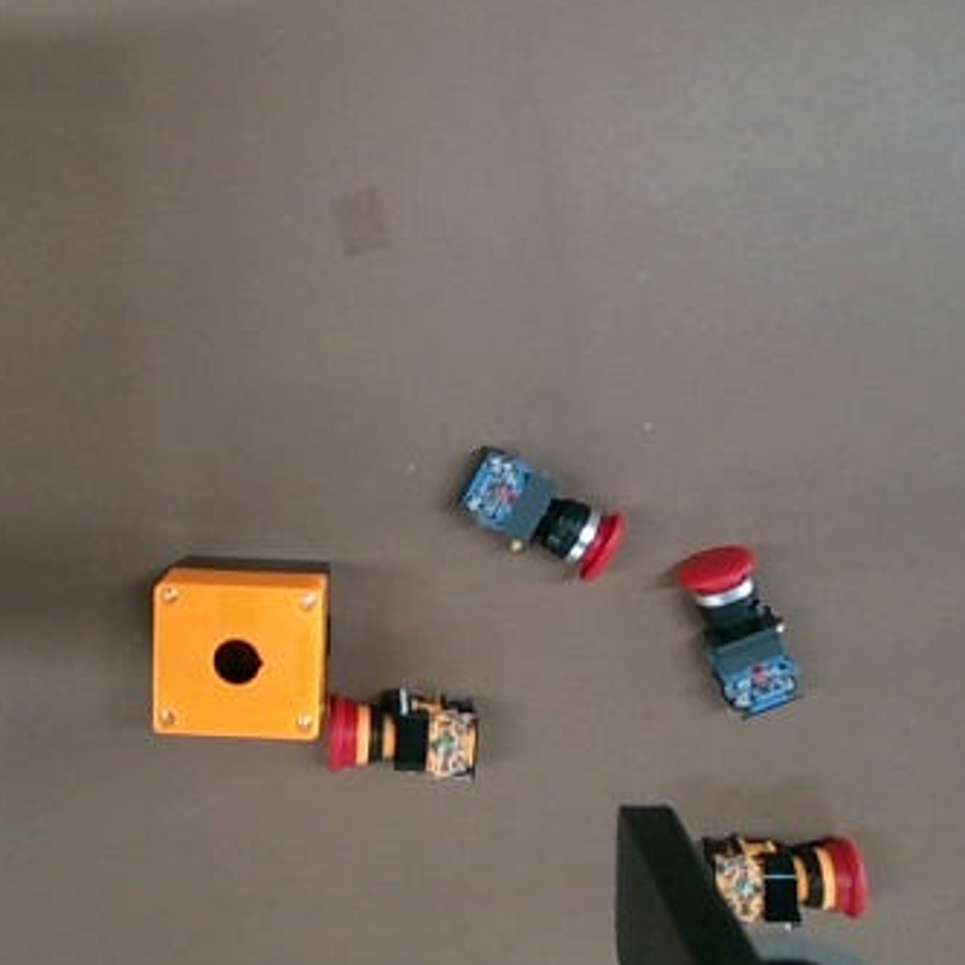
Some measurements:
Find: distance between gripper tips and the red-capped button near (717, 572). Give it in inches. 16.5 inches
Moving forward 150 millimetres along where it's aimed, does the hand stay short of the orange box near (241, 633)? yes
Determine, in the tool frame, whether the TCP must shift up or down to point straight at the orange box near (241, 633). down
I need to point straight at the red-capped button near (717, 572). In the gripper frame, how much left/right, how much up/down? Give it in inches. 7.1 inches right, then 1.9 inches down
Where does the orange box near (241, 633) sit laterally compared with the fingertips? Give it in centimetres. 4.6 centimetres left
